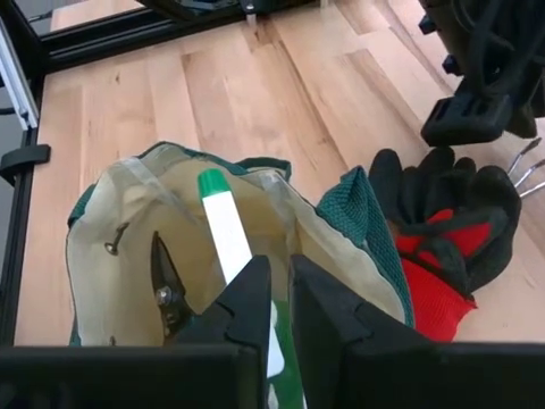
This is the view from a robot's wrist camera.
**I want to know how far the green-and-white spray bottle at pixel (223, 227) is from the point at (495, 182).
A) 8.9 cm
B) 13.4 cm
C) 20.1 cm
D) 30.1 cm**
C)

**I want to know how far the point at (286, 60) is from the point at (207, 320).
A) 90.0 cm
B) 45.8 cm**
B)

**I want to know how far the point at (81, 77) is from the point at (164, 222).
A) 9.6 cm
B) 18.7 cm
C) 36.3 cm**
C)

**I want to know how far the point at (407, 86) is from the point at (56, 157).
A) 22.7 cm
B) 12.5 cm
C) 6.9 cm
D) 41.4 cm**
D)

